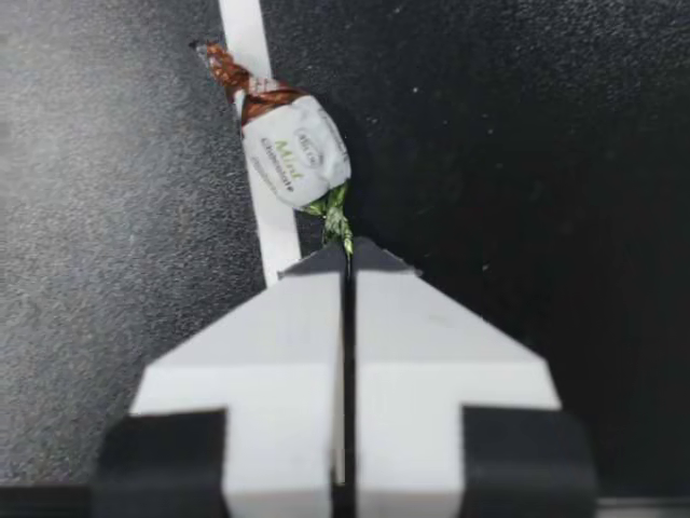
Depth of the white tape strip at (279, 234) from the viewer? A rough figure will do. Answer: 16 cm
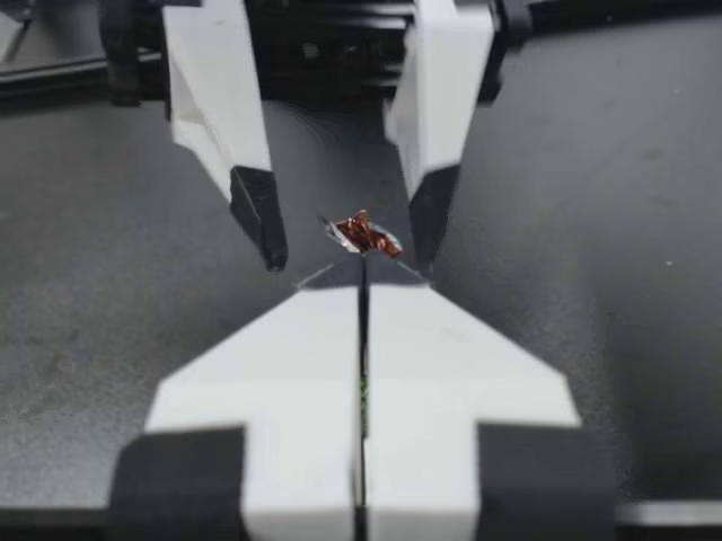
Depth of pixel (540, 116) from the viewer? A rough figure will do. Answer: 53 cm
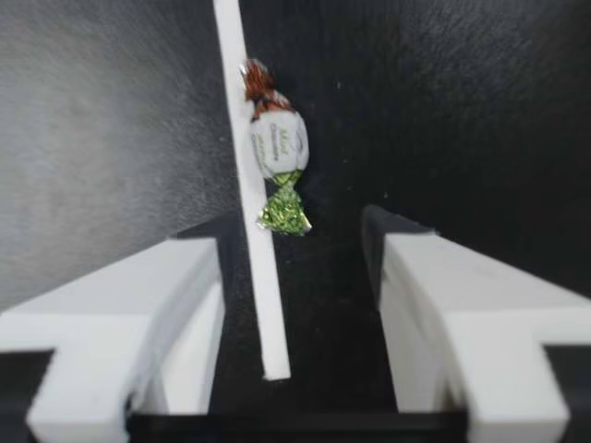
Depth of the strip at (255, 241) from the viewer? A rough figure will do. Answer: 22 cm
